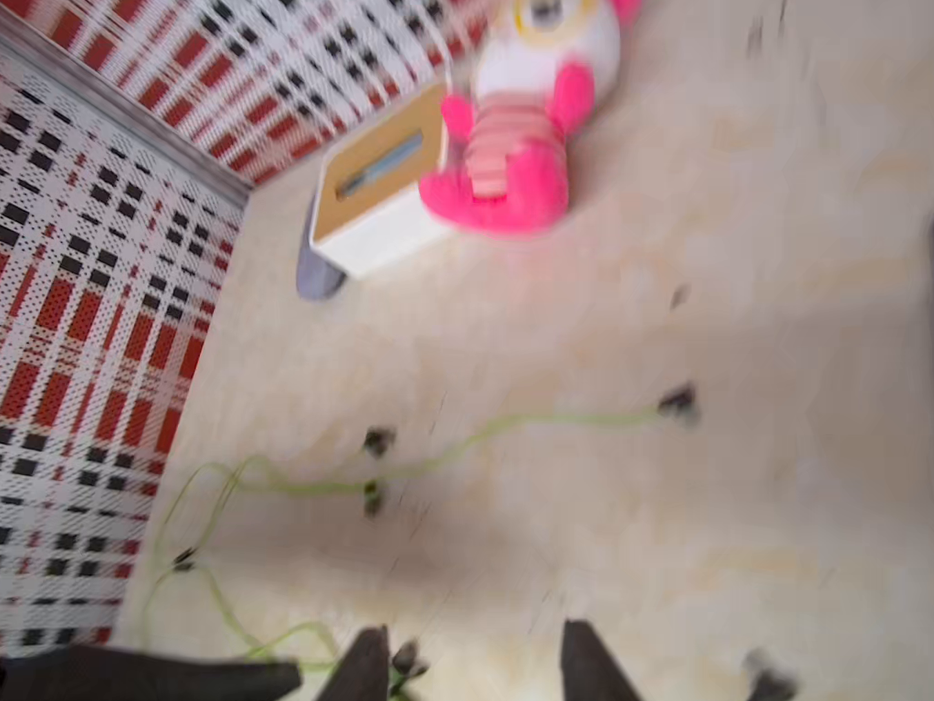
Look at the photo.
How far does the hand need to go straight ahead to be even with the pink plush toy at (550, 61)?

The pink plush toy at (550, 61): 0.336 meters.

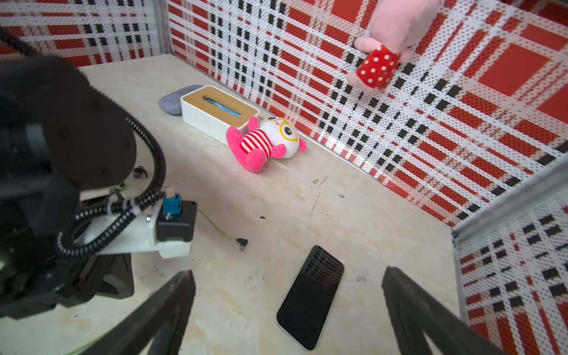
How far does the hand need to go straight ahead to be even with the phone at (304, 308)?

The phone at (304, 308): 0.136 meters.

